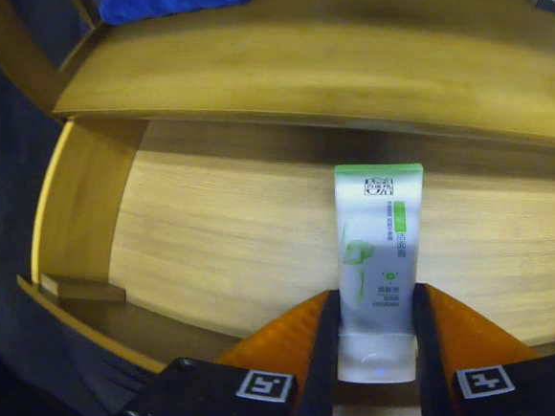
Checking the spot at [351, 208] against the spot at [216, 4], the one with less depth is the spot at [351, 208].
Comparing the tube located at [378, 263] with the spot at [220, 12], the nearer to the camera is the tube located at [378, 263].
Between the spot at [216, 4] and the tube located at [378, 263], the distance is 27.5 centimeters.
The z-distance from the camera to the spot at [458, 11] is 17.5 centimeters.
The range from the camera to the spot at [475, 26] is 16.6 centimeters.
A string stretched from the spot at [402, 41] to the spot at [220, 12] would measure 16.5 centimeters.
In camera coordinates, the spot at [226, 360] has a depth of 9.7 centimeters.
